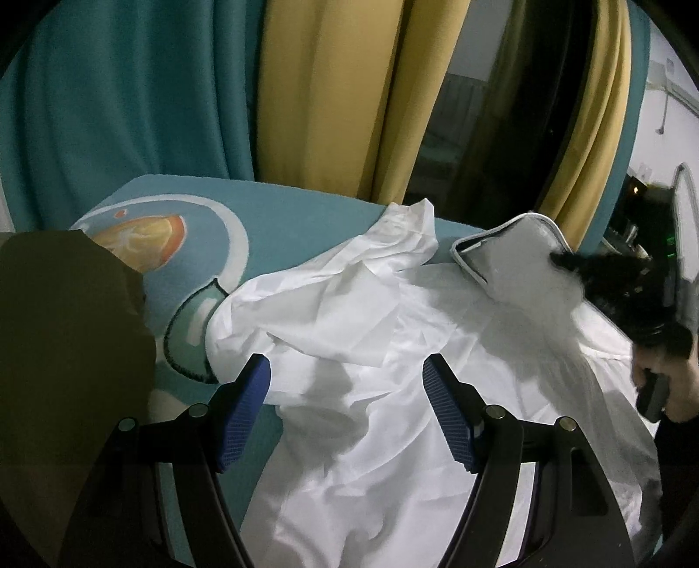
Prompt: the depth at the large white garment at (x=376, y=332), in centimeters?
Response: Around 18.7 centimeters.

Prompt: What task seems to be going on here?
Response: Handling a white garment on a bed, possibly to fold it.

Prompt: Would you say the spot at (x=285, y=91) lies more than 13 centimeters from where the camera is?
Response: Yep.

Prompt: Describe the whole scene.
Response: A rumpled white garment lies across a bed with a teal, patterned cover, and teal and yellow curtains hang beside a dark window behind it. Two dark gripper fingers reach in from the bottom of the view, and a dark brownish object fills the left side. At the right, a person's hand holds a black device near the white cloth.

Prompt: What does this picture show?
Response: A white garment is spread on a teal bed with a cartoon-like print, in front of teal and yellow curtains, with gripper fingers in the foreground and a hand holding a black device at the right.

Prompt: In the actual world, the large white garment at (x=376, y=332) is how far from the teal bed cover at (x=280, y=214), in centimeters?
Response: Roughly 19.1 centimeters in a straight line.

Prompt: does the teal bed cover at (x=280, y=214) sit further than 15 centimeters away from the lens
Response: Yep.

